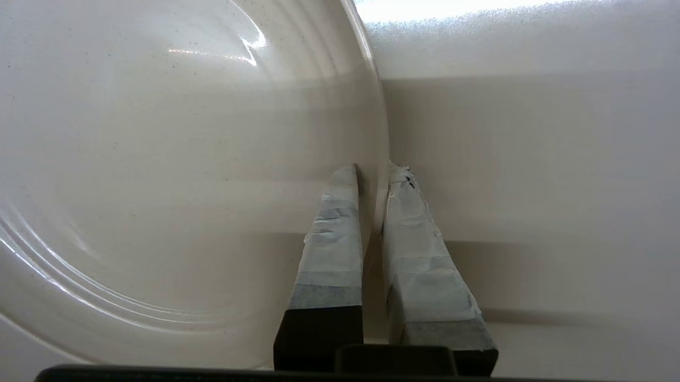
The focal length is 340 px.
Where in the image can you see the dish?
(159, 158)

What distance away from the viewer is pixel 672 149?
0.118 metres
